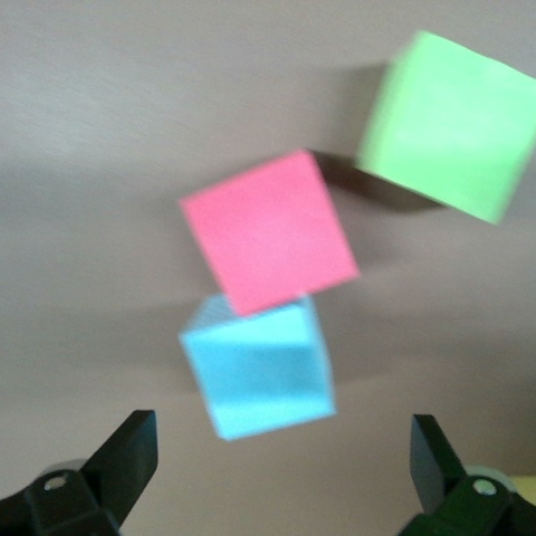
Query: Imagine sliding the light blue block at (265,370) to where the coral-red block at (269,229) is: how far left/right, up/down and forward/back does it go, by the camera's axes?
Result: Right by 0.4 centimeters; up by 6.7 centimeters; back by 2.0 centimeters
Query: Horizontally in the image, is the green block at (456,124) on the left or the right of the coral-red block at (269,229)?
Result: Right
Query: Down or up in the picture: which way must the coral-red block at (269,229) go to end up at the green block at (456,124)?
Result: Up
